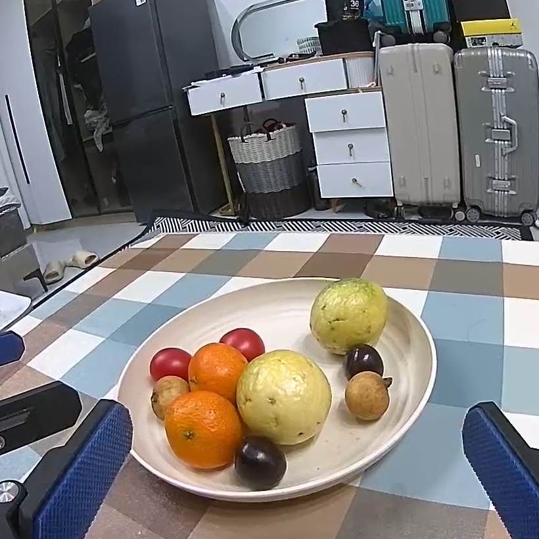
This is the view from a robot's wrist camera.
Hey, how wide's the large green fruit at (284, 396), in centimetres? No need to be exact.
About 5 cm.

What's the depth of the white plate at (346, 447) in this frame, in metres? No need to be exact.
About 0.22 m.

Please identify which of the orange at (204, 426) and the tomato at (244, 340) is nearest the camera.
The orange.

